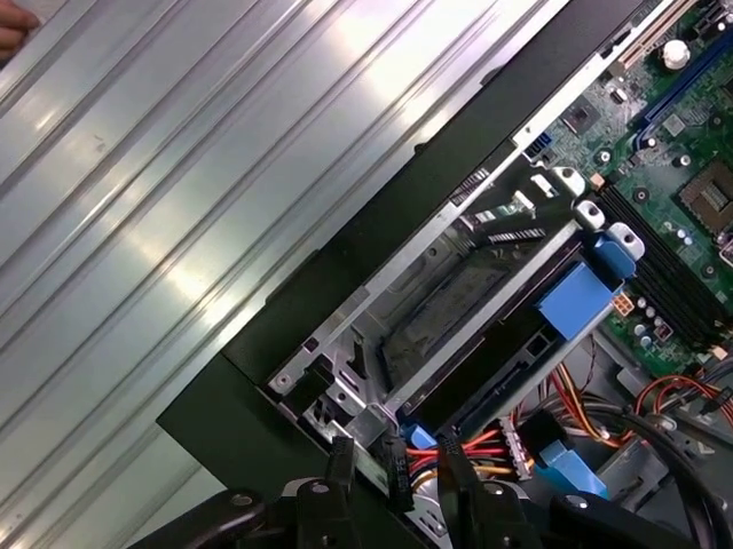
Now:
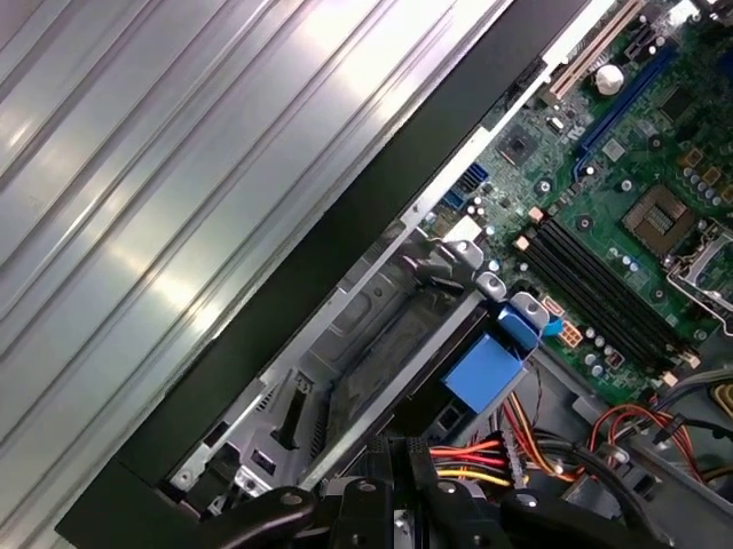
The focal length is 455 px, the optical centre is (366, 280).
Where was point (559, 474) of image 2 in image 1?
[605, 439]
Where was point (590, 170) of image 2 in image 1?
[652, 142]
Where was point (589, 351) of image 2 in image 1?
[638, 322]
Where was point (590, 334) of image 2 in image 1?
[642, 304]
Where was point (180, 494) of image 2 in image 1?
[278, 397]
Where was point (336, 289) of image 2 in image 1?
[446, 203]
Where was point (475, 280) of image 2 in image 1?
[575, 209]
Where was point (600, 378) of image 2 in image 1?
[647, 349]
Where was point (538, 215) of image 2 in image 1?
[600, 181]
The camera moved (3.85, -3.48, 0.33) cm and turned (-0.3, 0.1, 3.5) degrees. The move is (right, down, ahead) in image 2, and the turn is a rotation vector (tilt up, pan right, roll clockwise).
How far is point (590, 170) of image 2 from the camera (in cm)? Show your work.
Match in image 1: (652, 142)
Lens distortion: small
Without the rotation = (652, 142) rotated by (0.3, -0.1, -3.5) degrees = (642, 122)
Disparity in x = 642 - 590 = 52 px
Pixels from centre = 642 - 366 = 276 px
Depth = (focal length * move right - pixels from centre * move ahead) / disparity = (455 * 3.85 - 276 * 0.33) / 52 = (1751.75 - 91.08) / 52 = 1660.67 / 52 = 31.9 cm
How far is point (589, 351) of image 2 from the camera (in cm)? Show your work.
Match in image 1: (638, 322)
Lens distortion: small
Without the rotation = (638, 322) rotated by (0.3, -0.1, -3.5) degrees = (639, 303)
Disparity in x = 639 - 589 = 50 px
Pixels from centre = 639 - 366 = 273 px
Depth = (focal length * move right - pixels from centre * move ahead) / disparity = (455 * 3.85 - 273 * 0.33) / 50 = (1751.75 - 90.09) / 50 = 1661.66 / 50 = 33.2 cm
